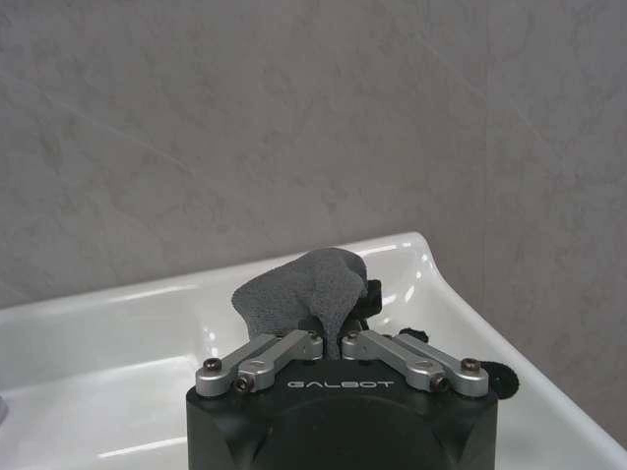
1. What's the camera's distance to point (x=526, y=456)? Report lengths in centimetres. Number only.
19.3
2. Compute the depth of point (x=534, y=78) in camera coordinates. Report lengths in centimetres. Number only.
35.3
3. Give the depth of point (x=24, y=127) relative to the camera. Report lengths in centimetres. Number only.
29.3
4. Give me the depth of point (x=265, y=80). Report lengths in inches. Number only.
12.3
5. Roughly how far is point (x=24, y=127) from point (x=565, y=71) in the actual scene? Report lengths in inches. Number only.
18.3
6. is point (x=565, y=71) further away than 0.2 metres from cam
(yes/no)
Yes.
